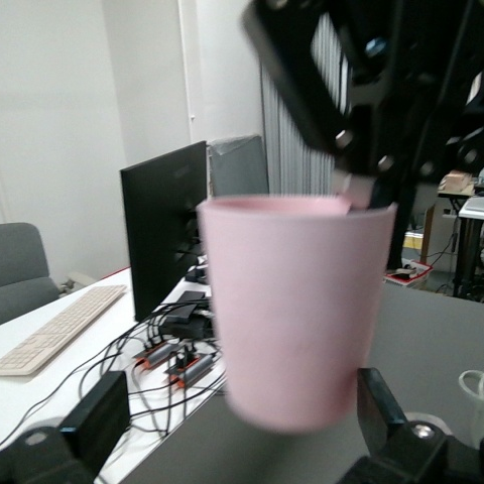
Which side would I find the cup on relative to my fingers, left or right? right
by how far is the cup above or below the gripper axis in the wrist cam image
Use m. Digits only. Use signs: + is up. 0.046
